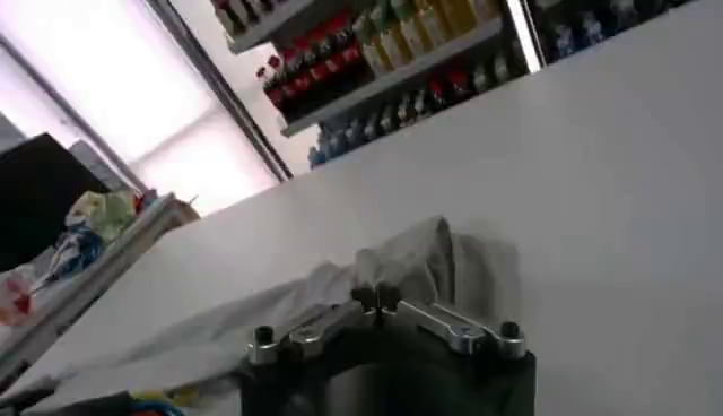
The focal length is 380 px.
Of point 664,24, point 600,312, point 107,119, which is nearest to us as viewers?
point 600,312

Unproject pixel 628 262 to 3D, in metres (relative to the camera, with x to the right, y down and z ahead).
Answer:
(0.152, 0.027, 0.214)

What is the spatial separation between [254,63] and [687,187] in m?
2.148

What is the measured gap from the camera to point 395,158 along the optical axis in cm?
50.3

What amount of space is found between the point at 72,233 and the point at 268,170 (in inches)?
52.81

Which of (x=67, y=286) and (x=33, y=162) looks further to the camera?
(x=33, y=162)

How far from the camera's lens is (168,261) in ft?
2.299

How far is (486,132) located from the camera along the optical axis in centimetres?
42.5

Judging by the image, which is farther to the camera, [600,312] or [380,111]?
[380,111]

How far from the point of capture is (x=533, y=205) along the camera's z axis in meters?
0.292

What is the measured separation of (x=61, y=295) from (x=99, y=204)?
39.1 cm

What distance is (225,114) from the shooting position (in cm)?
232.3

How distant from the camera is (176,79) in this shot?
2267 millimetres

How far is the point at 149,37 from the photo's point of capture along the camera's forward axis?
2143 millimetres

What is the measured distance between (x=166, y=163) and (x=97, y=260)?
71.01 inches

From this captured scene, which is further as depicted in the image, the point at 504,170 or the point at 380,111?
the point at 380,111

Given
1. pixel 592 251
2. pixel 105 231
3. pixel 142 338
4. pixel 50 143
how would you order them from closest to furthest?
pixel 592 251 → pixel 142 338 → pixel 105 231 → pixel 50 143

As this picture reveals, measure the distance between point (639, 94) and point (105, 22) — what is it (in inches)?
107.67

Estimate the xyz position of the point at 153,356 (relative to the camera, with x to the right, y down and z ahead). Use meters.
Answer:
(-0.239, 0.159, 0.417)

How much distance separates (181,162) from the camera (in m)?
2.691

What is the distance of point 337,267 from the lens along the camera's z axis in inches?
14.14

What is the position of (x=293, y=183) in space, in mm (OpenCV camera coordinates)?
(-128, -56, 663)

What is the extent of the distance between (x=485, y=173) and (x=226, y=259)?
0.384m
